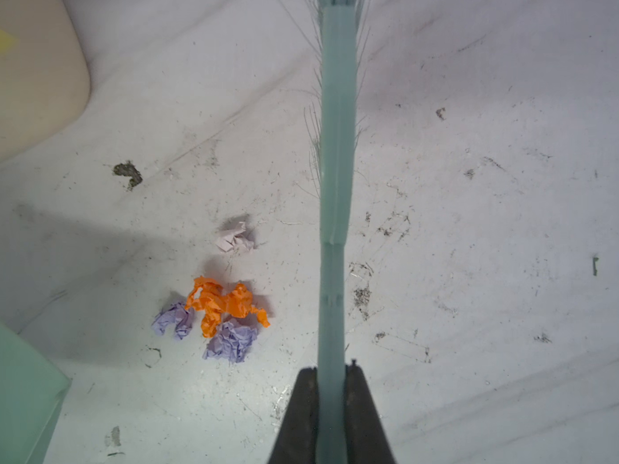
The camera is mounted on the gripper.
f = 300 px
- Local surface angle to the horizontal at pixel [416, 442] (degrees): 0
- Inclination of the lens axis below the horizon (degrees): 80
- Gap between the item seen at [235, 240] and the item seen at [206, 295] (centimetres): 2.6
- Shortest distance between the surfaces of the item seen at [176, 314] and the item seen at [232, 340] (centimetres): 2.3
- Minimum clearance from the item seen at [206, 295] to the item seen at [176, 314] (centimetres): 1.0
